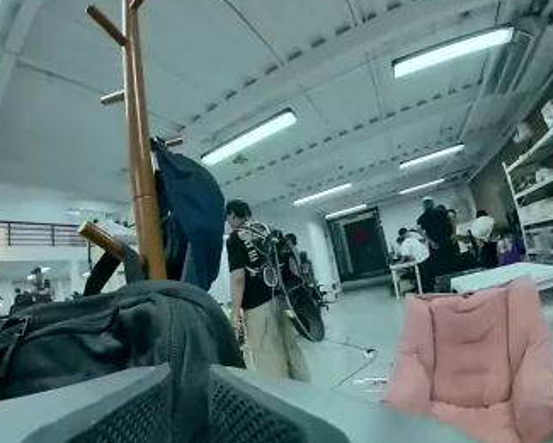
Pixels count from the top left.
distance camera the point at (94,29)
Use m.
1.26 m

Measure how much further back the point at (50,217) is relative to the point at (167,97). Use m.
0.54 m

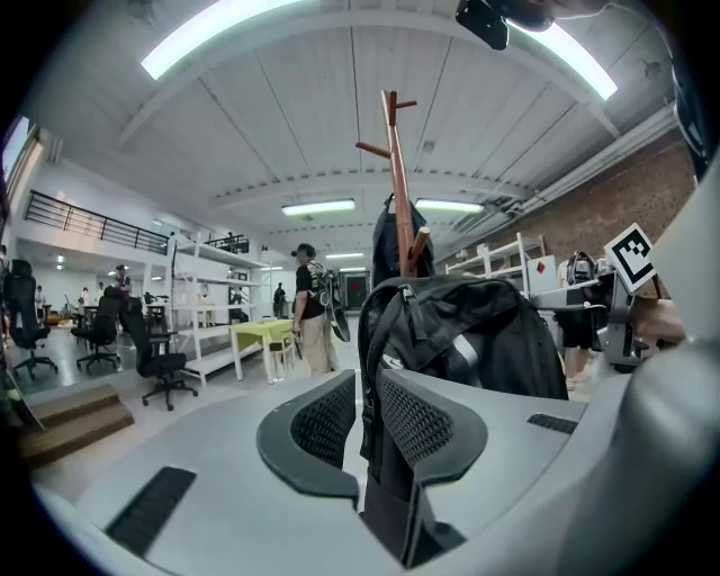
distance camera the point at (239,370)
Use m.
1.92 m

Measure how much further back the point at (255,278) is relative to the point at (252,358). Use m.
0.63 m

